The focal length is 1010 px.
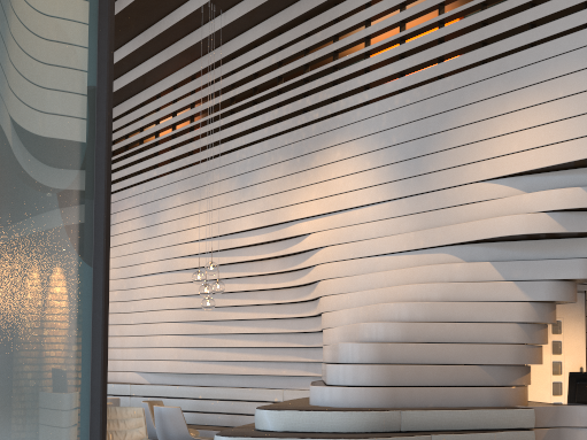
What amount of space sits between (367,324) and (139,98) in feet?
26.9

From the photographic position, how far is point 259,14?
40.4 ft

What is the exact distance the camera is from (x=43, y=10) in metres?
1.81

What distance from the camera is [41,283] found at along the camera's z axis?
5.77 feet

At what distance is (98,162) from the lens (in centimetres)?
196

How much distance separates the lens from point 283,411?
301 inches

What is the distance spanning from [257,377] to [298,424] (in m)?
5.70

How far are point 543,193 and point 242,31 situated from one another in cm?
570

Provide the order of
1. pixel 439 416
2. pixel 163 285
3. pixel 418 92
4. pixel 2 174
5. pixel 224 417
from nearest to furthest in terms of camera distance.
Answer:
pixel 2 174, pixel 439 416, pixel 418 92, pixel 224 417, pixel 163 285

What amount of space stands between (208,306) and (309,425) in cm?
446

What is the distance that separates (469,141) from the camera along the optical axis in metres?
9.21

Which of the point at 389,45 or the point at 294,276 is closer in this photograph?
the point at 389,45

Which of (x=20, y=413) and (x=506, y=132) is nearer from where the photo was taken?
(x=20, y=413)

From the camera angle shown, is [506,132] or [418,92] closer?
[506,132]

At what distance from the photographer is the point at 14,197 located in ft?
5.58

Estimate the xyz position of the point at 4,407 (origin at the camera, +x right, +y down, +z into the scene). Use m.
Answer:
(-0.48, 0.31, 1.64)

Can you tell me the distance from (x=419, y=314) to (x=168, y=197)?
6661 millimetres

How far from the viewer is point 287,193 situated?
38.6 feet

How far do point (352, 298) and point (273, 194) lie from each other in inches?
88.3

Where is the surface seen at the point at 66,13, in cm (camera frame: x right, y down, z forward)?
(-42, -38, 188)

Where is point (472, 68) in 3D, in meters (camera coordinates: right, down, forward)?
(1.61, -1.36, 9.26)

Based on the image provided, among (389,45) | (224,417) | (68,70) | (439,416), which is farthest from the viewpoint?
(224,417)

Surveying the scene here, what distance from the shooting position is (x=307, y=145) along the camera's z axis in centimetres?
1150
